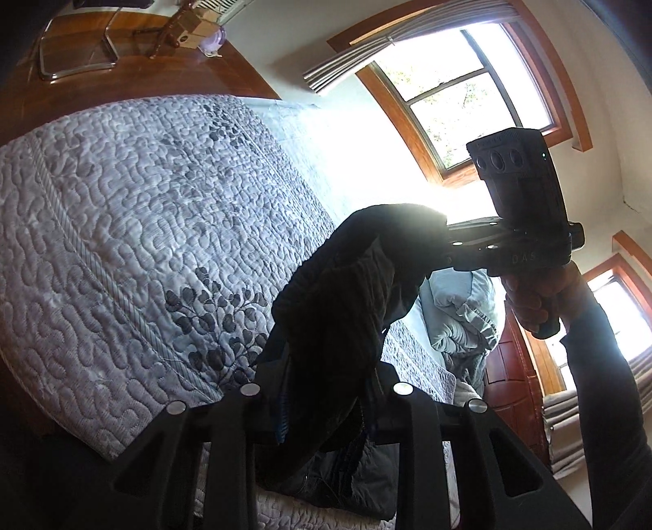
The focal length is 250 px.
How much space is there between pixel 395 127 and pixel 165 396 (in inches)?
85.78

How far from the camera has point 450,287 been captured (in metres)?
1.192

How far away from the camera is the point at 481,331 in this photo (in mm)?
1162

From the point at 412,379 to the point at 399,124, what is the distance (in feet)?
6.180

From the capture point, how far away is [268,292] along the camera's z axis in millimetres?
395

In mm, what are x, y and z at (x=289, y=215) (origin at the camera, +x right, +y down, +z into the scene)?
(-81, -135, 541)

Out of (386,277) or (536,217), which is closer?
(386,277)

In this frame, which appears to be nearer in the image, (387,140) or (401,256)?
(401,256)

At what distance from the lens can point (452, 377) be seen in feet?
3.528

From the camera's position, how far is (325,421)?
0.091 meters

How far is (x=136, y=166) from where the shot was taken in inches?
9.47

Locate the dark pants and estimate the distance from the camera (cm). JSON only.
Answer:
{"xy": [346, 294], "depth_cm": 9.1}

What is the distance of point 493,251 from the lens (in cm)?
14.1

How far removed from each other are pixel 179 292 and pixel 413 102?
2.240 meters

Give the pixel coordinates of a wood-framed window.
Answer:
[469,102]

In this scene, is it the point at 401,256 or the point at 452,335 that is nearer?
the point at 401,256

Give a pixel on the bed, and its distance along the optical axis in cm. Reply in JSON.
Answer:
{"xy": [122, 228], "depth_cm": 21.0}

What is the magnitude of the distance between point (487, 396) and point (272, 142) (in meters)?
1.837

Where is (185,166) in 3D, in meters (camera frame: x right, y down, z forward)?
(-0.225, -0.177, 0.326)

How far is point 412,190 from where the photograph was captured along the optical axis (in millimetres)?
2021
